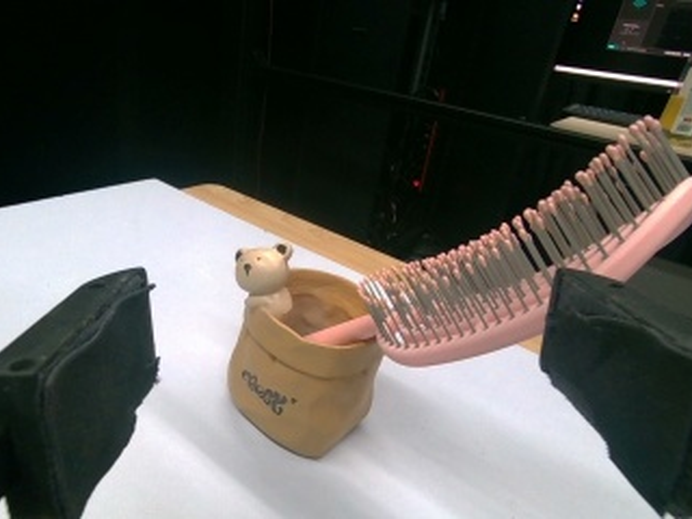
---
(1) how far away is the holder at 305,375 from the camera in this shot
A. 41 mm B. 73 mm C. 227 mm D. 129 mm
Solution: C
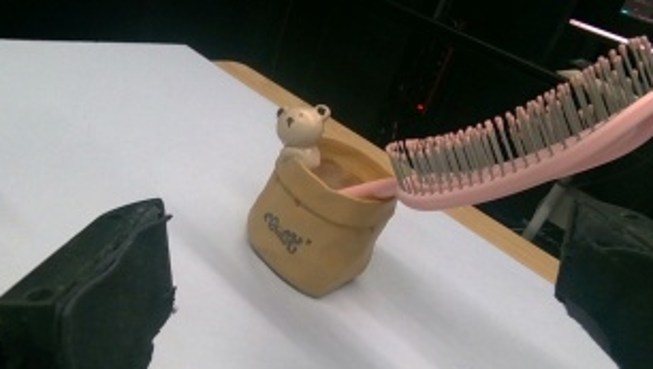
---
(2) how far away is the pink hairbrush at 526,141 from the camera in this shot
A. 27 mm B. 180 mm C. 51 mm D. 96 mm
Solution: B
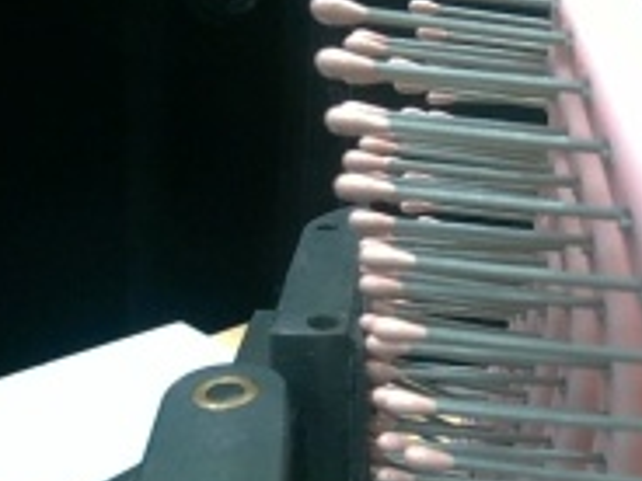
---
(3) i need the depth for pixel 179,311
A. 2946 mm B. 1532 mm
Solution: B
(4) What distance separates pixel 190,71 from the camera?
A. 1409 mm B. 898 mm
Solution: A
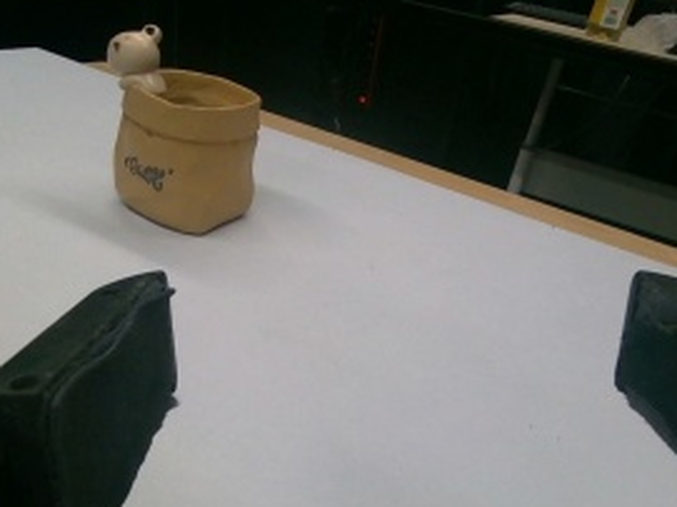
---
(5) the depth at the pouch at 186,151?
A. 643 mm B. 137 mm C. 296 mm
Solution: C
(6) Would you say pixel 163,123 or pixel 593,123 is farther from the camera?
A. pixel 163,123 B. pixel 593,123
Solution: B
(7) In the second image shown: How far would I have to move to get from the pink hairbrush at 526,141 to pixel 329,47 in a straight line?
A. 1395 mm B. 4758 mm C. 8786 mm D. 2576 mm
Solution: A
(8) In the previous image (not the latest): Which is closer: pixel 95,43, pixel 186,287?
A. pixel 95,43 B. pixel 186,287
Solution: A
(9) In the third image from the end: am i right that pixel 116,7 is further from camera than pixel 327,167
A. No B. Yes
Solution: B
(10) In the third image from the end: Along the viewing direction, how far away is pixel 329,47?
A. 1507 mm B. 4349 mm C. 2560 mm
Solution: A
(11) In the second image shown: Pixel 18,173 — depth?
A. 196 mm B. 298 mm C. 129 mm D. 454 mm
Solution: B
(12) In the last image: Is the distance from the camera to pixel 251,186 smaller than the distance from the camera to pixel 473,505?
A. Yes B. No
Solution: B
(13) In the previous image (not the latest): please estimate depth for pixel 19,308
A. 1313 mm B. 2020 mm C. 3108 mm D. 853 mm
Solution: A
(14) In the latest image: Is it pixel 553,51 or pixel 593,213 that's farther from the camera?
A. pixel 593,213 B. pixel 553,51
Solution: A
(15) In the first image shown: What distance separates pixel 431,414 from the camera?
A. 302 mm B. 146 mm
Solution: A
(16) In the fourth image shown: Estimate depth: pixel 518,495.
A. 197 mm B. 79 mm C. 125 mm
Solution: A
